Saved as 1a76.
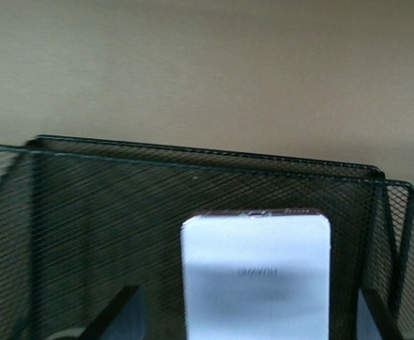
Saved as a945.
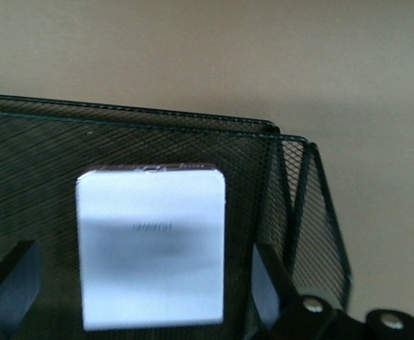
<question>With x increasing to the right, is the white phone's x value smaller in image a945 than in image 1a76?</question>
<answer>Yes</answer>
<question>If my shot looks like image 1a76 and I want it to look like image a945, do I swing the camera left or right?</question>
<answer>Right</answer>
